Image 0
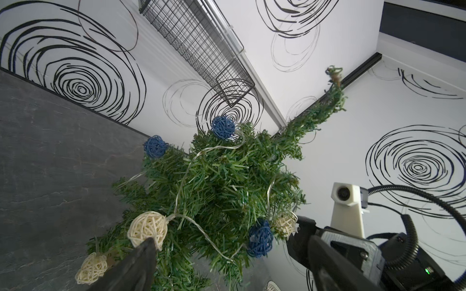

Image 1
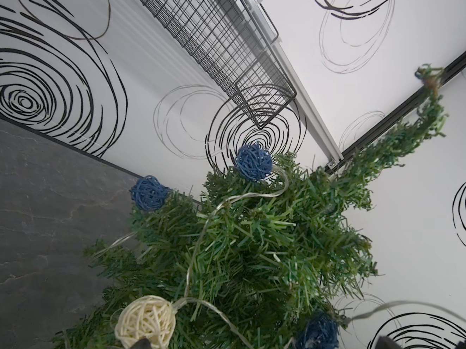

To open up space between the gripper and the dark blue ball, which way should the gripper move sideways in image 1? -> left
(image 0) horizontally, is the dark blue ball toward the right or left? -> left
